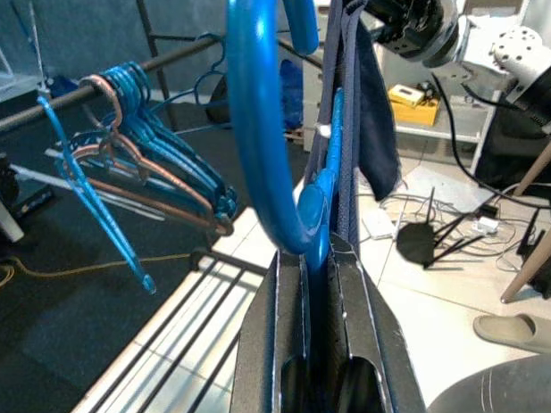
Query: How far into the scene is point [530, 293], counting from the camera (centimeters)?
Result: 113.3 centimeters
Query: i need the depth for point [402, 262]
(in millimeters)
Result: 1295 millimeters
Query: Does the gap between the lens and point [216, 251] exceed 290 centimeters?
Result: no
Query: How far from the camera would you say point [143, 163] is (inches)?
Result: 17.9 inches
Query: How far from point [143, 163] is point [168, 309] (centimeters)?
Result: 83.9 centimeters
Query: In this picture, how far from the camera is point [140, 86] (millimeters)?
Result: 462 millimeters
